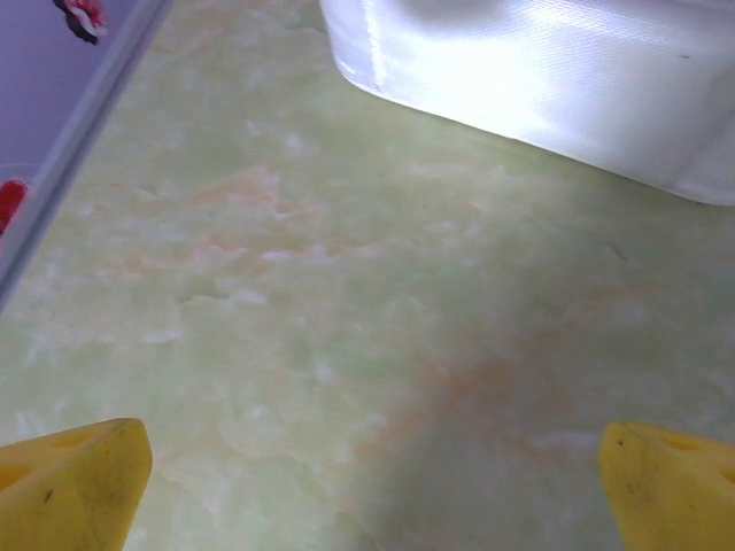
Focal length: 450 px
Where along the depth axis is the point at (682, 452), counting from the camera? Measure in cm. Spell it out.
eight centimetres
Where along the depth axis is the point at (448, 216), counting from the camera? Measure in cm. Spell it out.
twenty-three centimetres
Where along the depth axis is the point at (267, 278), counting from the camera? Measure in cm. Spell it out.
twenty-three centimetres
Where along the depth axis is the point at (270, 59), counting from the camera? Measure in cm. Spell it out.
twenty-nine centimetres
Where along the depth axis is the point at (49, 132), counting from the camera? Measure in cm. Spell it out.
thirty-four centimetres
